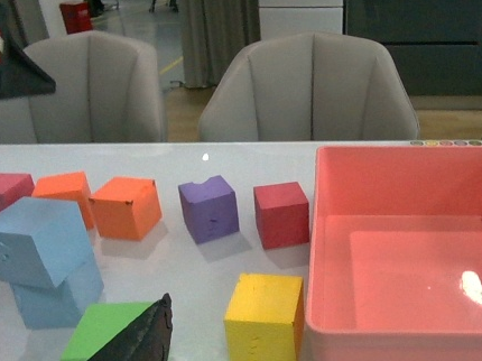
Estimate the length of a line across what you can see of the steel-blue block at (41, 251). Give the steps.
True size: about 8.9 cm
Edge pixels: (18, 201), (58, 285)
Size in pixels = sqrt((58 - 18)^2 + (285 - 201)^2) = 93 px
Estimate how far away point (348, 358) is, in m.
0.323
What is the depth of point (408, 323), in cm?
45.3
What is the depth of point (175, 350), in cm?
42.9
